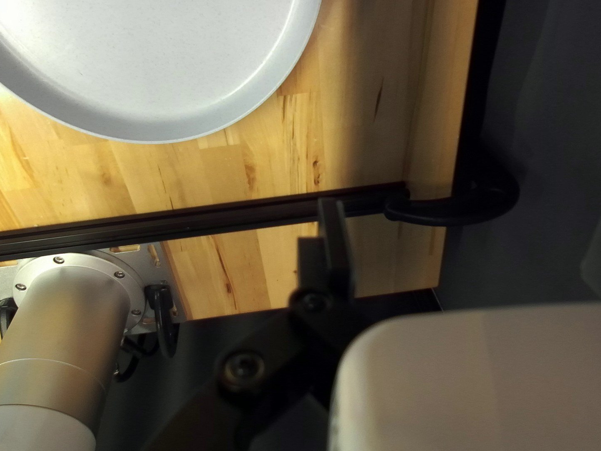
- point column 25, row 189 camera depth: 375 mm.
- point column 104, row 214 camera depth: 400 mm.
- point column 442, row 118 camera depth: 380 mm.
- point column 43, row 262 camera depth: 418 mm.
